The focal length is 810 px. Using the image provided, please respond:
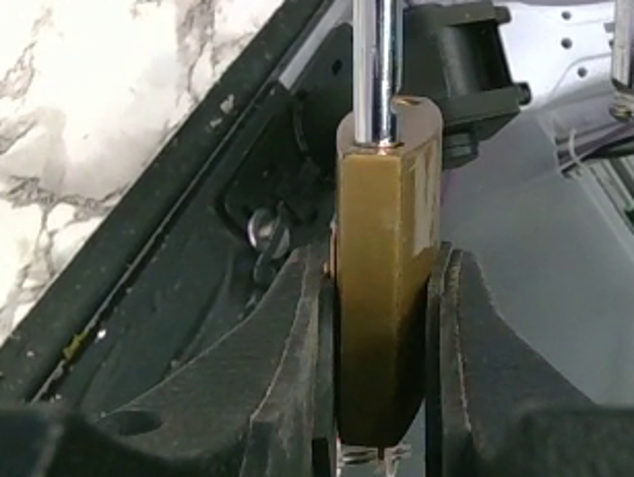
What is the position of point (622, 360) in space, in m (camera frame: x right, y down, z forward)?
(0.305, 0.122, 0.790)

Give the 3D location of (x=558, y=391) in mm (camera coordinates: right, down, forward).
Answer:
(24, 15, 81)

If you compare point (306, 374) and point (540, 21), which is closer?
point (306, 374)

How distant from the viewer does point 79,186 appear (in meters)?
0.41

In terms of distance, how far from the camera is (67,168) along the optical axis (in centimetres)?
40.4

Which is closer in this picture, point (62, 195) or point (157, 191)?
point (62, 195)

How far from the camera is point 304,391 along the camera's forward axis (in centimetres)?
8.7

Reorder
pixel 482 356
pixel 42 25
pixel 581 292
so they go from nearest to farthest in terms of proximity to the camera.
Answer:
pixel 482 356
pixel 42 25
pixel 581 292

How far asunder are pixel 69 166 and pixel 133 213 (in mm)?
41

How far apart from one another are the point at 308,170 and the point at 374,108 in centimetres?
40.4

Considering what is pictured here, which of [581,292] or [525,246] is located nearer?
[525,246]

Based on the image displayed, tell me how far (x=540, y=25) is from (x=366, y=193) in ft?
1.17

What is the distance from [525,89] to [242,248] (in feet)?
0.60

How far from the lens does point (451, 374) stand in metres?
0.09

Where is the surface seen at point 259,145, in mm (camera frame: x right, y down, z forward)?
(-34, -56, 492)

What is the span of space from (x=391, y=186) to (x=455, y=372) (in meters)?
0.03

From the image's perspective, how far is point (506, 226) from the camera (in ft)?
2.25

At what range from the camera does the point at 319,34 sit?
56.6 cm

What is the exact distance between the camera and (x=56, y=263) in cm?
39.1

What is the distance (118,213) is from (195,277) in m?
0.05

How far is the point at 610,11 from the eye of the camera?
0.43 metres

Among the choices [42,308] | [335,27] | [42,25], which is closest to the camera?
[42,308]

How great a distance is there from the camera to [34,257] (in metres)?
0.38
